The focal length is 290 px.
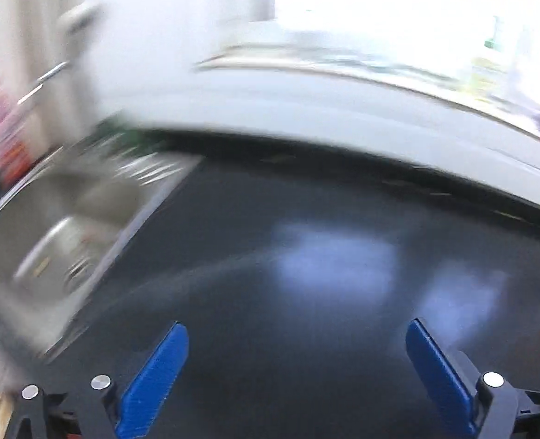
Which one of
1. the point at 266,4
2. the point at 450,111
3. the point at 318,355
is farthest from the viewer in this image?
the point at 266,4

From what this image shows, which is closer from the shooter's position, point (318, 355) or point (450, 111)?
point (318, 355)

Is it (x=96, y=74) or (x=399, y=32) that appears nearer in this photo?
(x=399, y=32)

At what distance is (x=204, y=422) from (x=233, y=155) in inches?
17.35

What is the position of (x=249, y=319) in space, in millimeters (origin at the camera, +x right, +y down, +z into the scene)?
(-22, 101, 277)

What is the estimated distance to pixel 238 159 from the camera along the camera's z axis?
51.3 centimetres

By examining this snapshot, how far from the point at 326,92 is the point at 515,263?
412 millimetres

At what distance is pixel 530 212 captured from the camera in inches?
14.93

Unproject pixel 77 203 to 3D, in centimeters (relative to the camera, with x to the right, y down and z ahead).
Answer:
(-47.2, -5.0, 58.0)

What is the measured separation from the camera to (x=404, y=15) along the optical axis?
35.8 cm

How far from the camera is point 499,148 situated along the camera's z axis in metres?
0.357

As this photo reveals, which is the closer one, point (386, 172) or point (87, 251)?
point (386, 172)

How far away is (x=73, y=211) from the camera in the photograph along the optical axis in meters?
0.605

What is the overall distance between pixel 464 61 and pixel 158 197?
21.71 inches

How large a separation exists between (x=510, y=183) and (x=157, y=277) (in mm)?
593

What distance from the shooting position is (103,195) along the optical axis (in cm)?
52.5

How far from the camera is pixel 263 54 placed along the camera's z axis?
0.464m

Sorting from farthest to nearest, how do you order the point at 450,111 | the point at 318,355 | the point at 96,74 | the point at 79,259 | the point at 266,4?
the point at 79,259, the point at 96,74, the point at 266,4, the point at 450,111, the point at 318,355

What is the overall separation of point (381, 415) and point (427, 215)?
312 mm

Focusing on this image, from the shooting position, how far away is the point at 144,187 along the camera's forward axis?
0.452m

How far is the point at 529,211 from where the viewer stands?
379 millimetres

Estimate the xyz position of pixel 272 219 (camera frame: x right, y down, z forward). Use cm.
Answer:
(0.3, 0.0, 38.9)

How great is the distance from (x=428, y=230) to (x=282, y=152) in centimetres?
27.8
